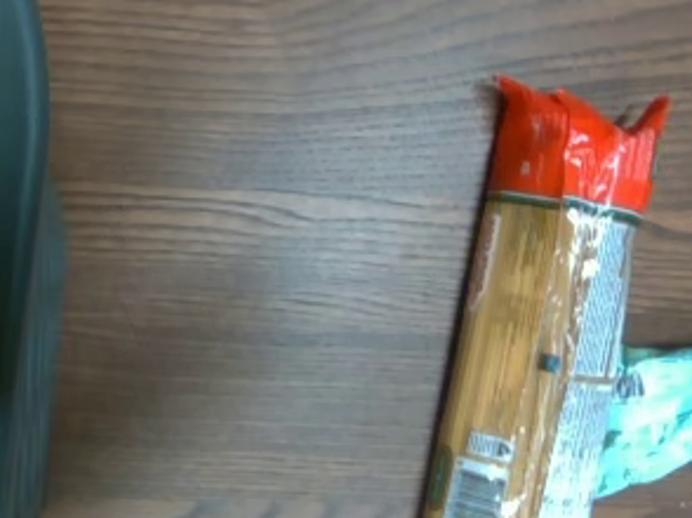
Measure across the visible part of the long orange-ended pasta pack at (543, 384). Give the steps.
True size: about 7.6 cm
Endpoints: (454, 368), (609, 397)
Size in the image = sqrt((609 - 454)^2 + (397 - 368)^2) = 158 px
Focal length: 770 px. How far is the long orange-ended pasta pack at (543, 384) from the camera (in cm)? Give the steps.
Depth = focal length * true size / size in the image = 770 * 7.6 / 158 = 37.0 cm
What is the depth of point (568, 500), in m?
0.376
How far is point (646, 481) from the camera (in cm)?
39.3
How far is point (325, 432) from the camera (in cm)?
40.3
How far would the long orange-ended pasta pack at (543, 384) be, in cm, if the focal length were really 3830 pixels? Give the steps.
Depth = focal length * true size / size in the image = 3830 * 7.6 / 158 = 184.2 cm
